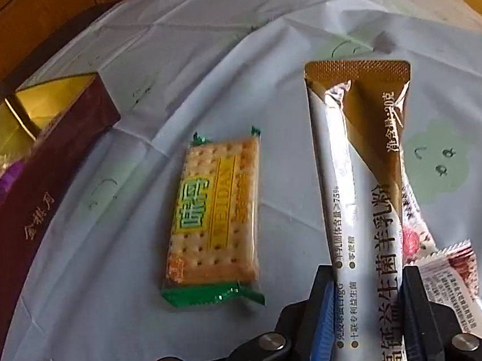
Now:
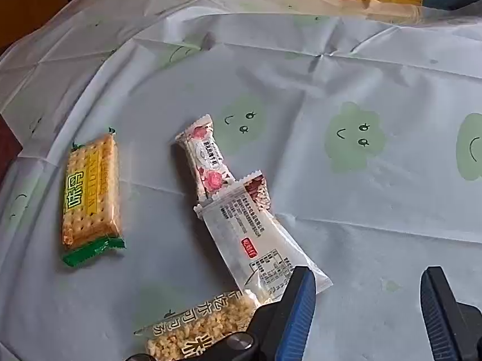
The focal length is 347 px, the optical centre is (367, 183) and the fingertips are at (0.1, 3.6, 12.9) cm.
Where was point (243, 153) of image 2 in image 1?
[442, 205]
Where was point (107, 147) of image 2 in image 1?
[248, 154]
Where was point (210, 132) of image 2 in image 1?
[402, 166]
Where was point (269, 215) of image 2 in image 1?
out of view
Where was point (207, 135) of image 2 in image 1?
[400, 171]
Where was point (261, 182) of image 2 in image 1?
[471, 257]
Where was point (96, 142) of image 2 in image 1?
[230, 143]
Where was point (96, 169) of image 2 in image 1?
[230, 183]
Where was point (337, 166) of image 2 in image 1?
out of view
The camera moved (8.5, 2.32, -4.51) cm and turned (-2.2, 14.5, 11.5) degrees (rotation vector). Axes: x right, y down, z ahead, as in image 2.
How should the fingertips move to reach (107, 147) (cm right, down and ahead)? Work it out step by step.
Match in image 1: (248, 154)
Lens distortion: too large to triangulate
Depth by eye ≈ 21.3 cm
Right of the camera ≈ -20.2 cm
Down from the camera ≈ -2.8 cm
Offset = (right, down, depth) − fingertips = (-20.2, -2.8, 21.3) − (0.1, 3.6, 12.9) = (-20.3, -6.4, 8.4) cm
Between the fingers? no
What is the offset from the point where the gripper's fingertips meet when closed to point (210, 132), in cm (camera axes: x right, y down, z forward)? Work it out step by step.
Match in image 1: (402, 166)
Lens distortion: too large to triangulate
Depth by eye ≈ 23.8 cm
Right of the camera ≈ -11.7 cm
Down from the camera ≈ -3.8 cm
Offset = (right, down, depth) − fingertips = (-11.7, -3.8, 23.8) − (0.1, 3.6, 12.9) = (-11.8, -7.4, 10.9) cm
Between the fingers? no
